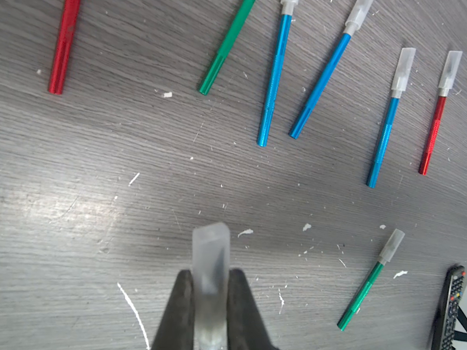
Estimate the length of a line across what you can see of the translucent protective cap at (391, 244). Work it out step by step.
Real size ≈ 4.7 cm
Edge pixels: (381, 263), (400, 230)
Size in pixels = sqrt((400 - 381)^2 + (263 - 230)^2) = 38 px
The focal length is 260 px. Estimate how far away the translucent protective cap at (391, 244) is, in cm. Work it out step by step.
Distance = focal length * real size / size in pixels = 260 * 4.7 / 38 = 32.2 cm
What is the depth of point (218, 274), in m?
0.09
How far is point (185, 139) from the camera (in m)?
0.19
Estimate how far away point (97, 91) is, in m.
0.15
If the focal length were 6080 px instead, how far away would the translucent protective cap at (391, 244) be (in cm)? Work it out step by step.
Distance = focal length * real size / size in pixels = 6080 * 4.7 / 38 = 752.0 cm
